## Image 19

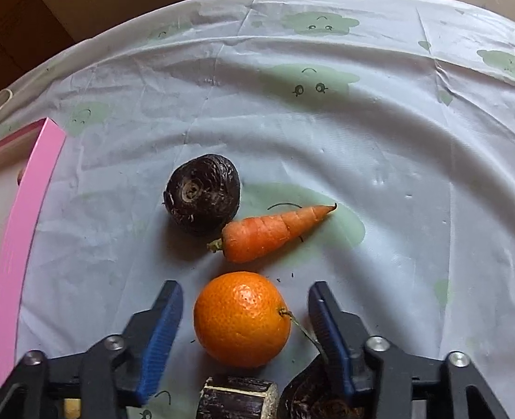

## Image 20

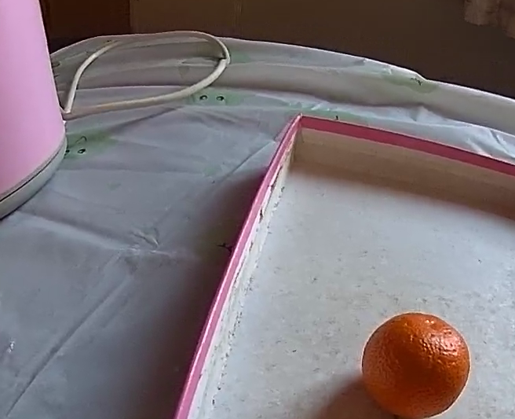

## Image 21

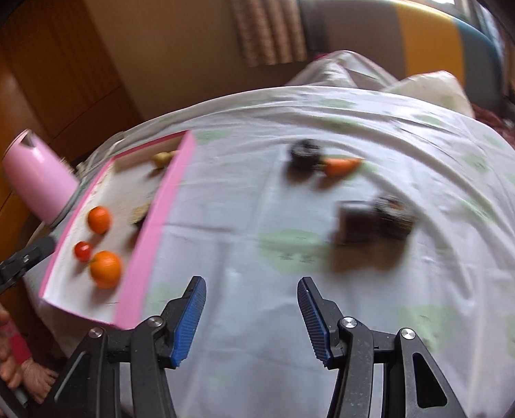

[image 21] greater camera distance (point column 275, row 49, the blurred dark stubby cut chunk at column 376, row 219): Point column 275, row 49
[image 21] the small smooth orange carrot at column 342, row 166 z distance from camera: 8.3 inches
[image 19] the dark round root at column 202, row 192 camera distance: 5.7 inches
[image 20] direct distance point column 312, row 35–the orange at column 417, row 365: 52.5 inches
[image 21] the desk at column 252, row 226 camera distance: 7.8 inches
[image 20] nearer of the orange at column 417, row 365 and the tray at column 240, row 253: The orange
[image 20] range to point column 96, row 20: 57.8 inches
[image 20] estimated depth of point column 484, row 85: 45.7 inches
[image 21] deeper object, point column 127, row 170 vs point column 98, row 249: Point column 127, row 170
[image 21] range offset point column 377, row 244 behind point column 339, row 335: 3.4 inches
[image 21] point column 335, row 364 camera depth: 2.3 inches
